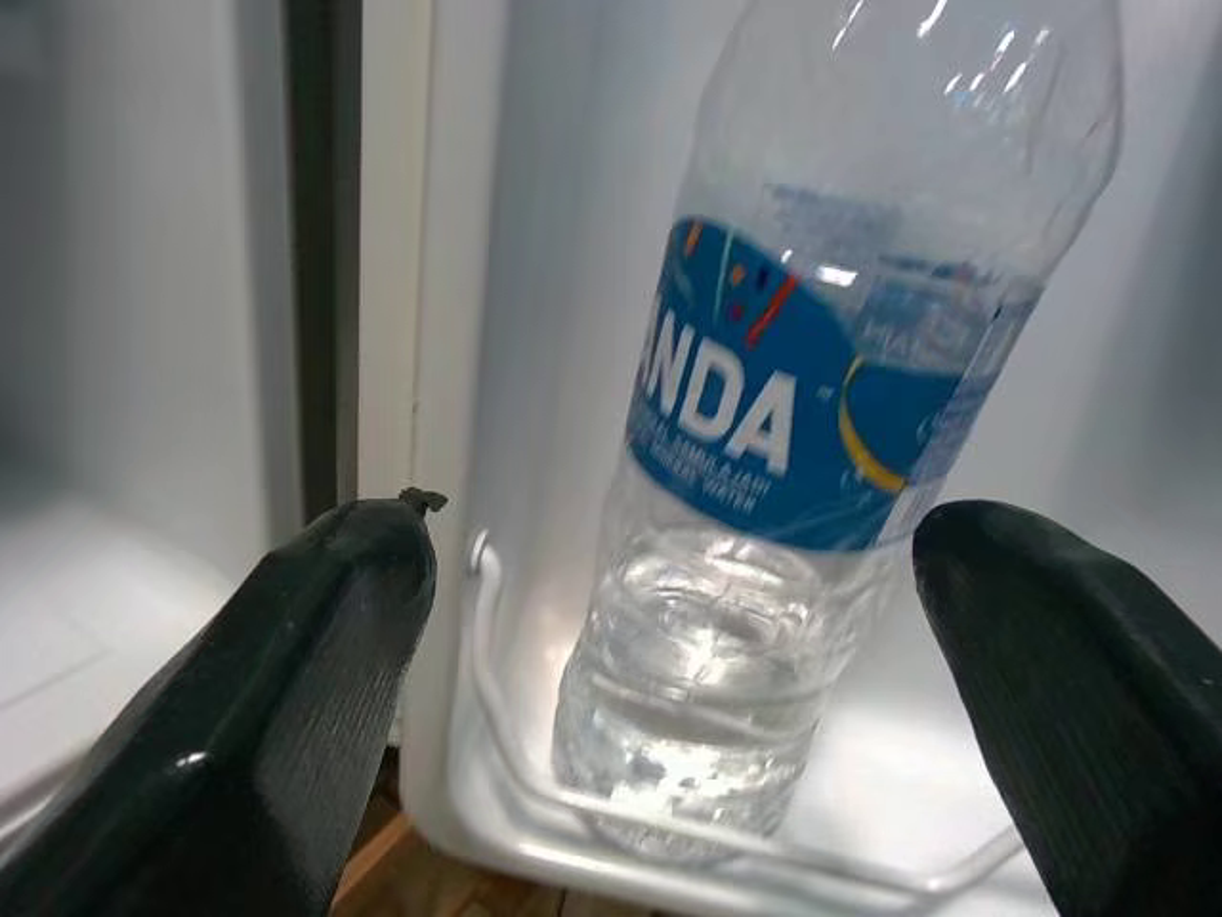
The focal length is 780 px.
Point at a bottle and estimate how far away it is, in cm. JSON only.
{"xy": [884, 276], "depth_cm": 11.6}
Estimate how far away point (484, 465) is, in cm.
15.4
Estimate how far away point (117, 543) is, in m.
0.278
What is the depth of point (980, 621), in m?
0.088
